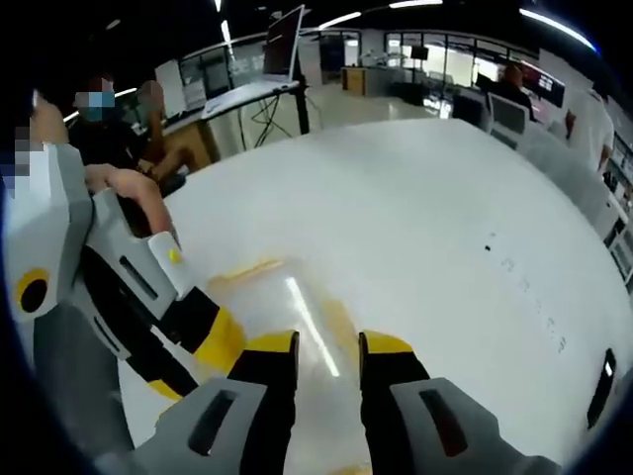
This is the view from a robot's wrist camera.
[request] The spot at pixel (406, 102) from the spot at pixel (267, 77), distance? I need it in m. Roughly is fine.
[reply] 4.48 m.
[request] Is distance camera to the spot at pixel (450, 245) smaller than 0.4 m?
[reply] Yep.
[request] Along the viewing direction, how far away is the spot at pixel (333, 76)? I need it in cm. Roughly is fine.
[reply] 412 cm.
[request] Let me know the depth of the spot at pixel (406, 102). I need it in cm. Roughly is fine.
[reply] 366 cm.
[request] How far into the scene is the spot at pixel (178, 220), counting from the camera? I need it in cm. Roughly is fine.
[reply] 33 cm.
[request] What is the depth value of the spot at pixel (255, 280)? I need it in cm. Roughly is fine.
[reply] 24 cm.
